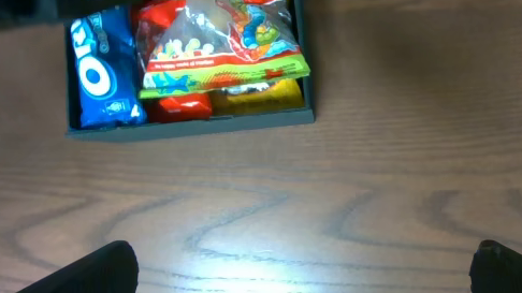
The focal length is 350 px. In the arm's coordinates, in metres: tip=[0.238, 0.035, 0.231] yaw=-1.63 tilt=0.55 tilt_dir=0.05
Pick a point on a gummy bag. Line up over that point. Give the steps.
Gummy bag: pixel (226, 46)
Going straight down, the gripper lands at: (317, 206)
Offset right in the picture ≈ -0.065 m
Offset up in the picture ≈ 0.121 m
Picture right, in the arm's axes = (cos(yaw), sin(yaw)) = (cos(-1.63), sin(-1.63)) = (-0.059, -0.998)
Picture up, in the arm's axes = (-sin(yaw), cos(yaw)) = (0.998, -0.059)
Move = offset right × picture right + offset up × picture up = -0.065 × (-0.059, -0.998) + 0.121 × (0.998, -0.059) = (0.125, 0.058) m
Target = tip + move = (0.238, 0.035) + (0.125, 0.058) = (0.363, 0.093) m
Distance to move = √(0.125² + 0.058²) = 0.138 m
Lined up already (within 0.02 m)? 0.138 ≥ 0.02, so no
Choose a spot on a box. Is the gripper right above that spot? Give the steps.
Box: pixel (149, 131)
Going straight down, the gripper lands at: (317, 206)
Offset right in the picture ≈ -0.141 m
Offset up in the picture ≈ 0.065 m
Picture right, in the arm's axes = (cos(yaw), sin(yaw)) = (cos(-1.63), sin(-1.63)) = (-0.059, -0.998)
Picture up, in the arm's axes = (-sin(yaw), cos(yaw)) = (0.998, -0.059)
Move = offset right × picture right + offset up × picture up = -0.141 × (-0.059, -0.998) + 0.065 × (0.998, -0.059) = (0.073, 0.137) m
Target = tip + move = (0.238, 0.035) + (0.073, 0.137) = (0.311, 0.172) m
Distance to move = √(0.073² + 0.137²) = 0.155 m
Lined up (within 0.02 m)? 0.155 ≥ 0.02, so no
